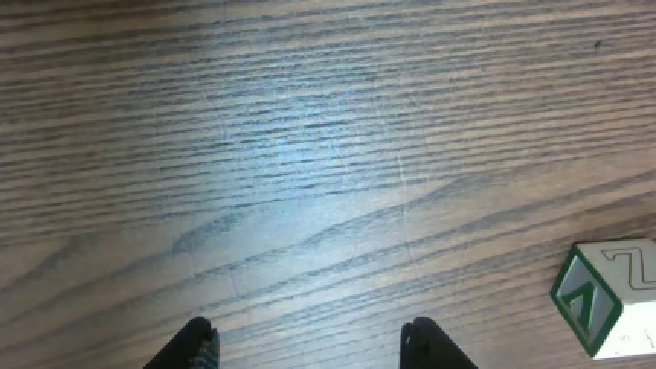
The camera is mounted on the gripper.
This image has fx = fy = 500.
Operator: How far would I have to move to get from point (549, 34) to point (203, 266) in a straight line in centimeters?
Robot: 12.5 centimeters.
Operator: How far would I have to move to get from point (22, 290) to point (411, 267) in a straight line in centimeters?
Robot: 13.2 centimeters.
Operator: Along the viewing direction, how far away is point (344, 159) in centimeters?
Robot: 14.7 centimeters.
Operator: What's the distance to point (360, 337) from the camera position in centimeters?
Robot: 20.1 centimeters.
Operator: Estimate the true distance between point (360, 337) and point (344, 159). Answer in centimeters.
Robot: 8.8 centimeters.
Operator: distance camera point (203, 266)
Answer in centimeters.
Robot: 16.4 centimeters.
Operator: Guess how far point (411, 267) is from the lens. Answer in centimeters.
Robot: 18.0 centimeters.
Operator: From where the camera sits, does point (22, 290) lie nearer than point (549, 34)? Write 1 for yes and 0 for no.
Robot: 0
